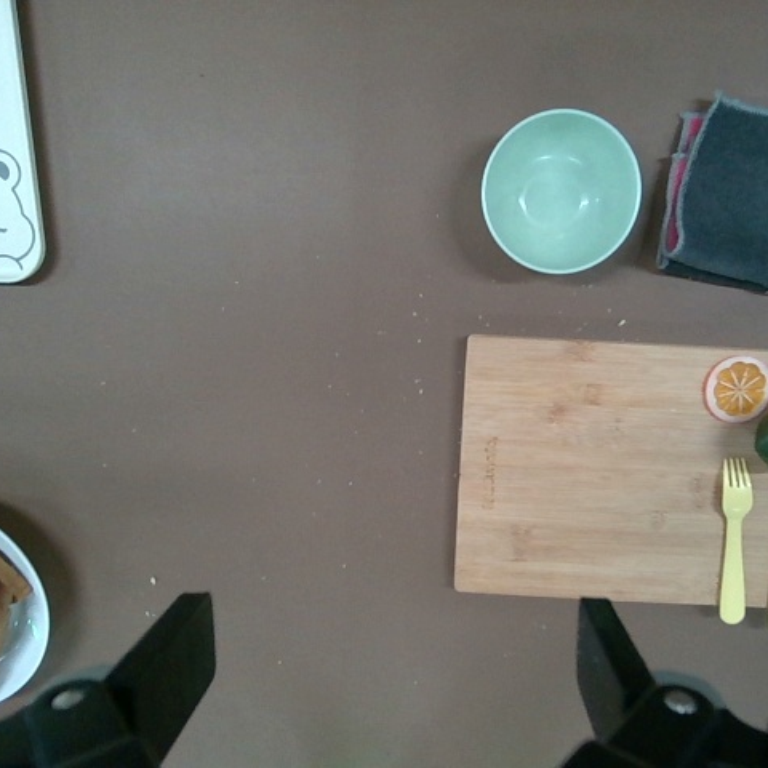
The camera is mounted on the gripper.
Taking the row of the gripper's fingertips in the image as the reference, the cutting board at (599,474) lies above it.
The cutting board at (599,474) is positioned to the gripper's right.
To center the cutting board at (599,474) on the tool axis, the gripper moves 15.2 centimeters right and 6.1 centimeters down.
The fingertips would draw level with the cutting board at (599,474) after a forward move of 37.4 centimeters.
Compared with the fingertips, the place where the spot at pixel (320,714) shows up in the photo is lower.
